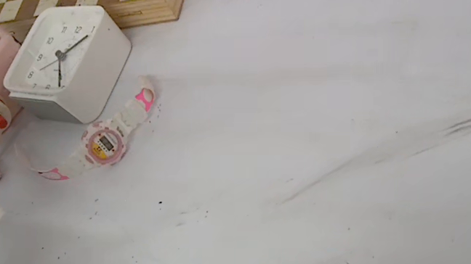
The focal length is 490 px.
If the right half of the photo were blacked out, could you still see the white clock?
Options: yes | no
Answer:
yes
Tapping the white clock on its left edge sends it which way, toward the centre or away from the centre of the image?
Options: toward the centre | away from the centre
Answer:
toward the centre
